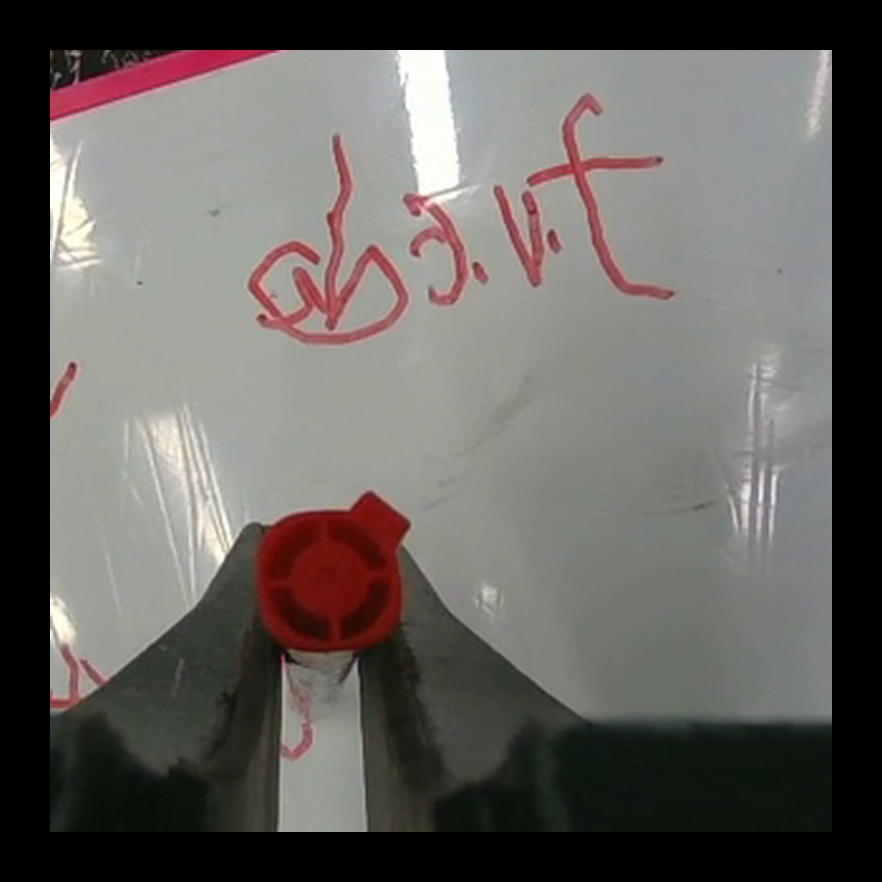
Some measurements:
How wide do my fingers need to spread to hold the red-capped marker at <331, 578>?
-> 1.4 centimetres.
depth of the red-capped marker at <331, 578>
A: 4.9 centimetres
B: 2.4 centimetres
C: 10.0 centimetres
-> C: 10.0 centimetres
